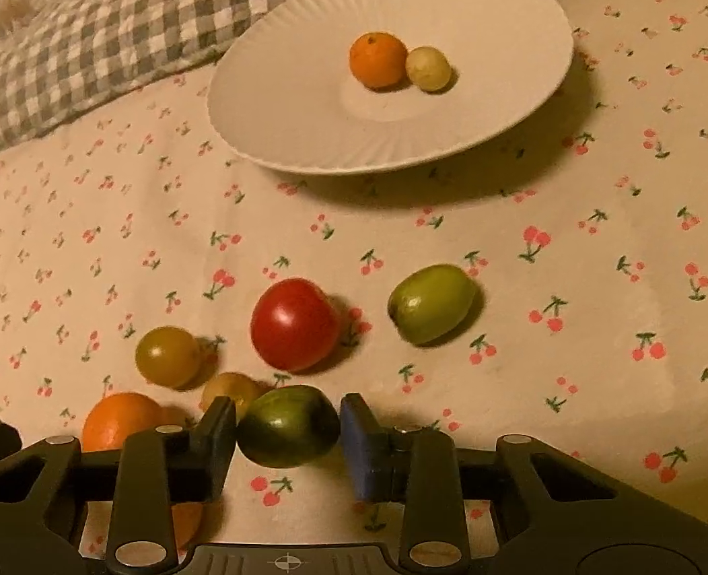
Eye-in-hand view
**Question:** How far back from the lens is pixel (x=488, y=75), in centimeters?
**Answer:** About 25.6 cm.

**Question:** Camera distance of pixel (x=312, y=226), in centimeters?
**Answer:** About 25.2 cm.

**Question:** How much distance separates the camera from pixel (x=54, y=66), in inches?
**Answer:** About 15.2 in.

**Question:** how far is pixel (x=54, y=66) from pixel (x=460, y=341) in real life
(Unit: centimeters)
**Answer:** About 44.3 cm.

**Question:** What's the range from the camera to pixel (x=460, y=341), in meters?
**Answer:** About 0.199 m.

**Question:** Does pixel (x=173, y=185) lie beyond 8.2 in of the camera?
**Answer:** Yes.

